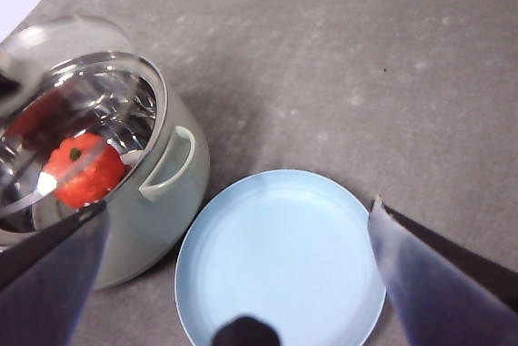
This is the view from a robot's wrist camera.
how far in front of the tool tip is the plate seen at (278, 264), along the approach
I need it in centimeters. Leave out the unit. 21
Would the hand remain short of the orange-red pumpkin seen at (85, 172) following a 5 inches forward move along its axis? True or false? True.
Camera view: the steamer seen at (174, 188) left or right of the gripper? left
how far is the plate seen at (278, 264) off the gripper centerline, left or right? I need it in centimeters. 4 right
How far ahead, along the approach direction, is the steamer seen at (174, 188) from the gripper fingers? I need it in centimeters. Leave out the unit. 22
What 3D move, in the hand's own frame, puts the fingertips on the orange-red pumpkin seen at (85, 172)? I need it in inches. 6 left; 5 down; 10 forward
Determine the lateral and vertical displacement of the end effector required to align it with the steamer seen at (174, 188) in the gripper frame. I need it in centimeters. 6 left; 12 down
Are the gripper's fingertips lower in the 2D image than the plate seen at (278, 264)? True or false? False.
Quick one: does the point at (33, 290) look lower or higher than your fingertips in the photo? Lower.
